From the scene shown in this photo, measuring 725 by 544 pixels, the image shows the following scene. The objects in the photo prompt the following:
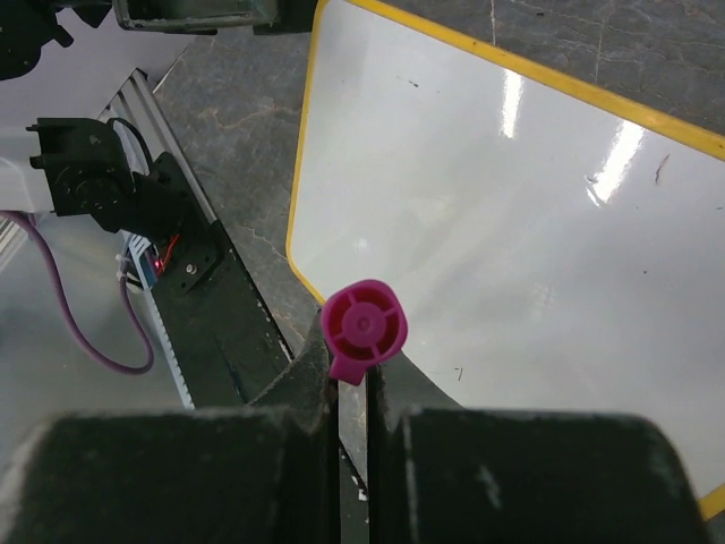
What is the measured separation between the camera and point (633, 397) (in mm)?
178

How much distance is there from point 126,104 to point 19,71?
37.9cm

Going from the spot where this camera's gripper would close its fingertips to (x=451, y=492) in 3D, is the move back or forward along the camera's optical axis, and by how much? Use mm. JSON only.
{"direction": "back", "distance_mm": 114}

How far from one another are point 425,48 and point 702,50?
20.3cm

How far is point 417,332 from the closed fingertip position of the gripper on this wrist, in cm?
12.2

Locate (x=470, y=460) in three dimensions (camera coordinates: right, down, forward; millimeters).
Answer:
(8, 14, 32)

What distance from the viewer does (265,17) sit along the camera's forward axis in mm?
220

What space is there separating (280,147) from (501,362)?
1.080 feet

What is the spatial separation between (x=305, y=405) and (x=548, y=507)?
0.197ft

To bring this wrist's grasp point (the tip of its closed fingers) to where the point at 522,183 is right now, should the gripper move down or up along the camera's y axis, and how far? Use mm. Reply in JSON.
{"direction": "up", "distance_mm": 57}

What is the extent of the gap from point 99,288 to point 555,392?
560 millimetres

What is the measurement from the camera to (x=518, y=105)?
18.4 centimetres

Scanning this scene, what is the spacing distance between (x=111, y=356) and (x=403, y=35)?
1.577ft

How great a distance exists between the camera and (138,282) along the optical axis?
524 millimetres

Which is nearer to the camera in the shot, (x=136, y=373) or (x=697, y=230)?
(x=697, y=230)

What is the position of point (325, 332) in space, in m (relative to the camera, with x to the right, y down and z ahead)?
(-0.008, 0.013, 0.096)

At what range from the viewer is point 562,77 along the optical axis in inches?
6.66

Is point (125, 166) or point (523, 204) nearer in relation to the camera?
point (523, 204)

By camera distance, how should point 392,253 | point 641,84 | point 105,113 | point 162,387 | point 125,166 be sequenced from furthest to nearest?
point 105,113 > point 162,387 > point 125,166 > point 641,84 > point 392,253

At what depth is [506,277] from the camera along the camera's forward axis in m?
0.208

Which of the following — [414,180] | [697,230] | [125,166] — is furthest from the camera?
[125,166]

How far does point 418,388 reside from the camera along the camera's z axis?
9.4cm

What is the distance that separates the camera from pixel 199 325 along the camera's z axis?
44.4 centimetres

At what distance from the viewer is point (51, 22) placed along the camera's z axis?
0.298 meters

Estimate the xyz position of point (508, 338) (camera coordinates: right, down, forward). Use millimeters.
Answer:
(72, 32, 216)

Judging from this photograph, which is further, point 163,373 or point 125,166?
point 163,373

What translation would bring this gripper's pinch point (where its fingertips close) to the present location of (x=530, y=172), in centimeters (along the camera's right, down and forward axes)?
(7.5, -6.1, 3.8)
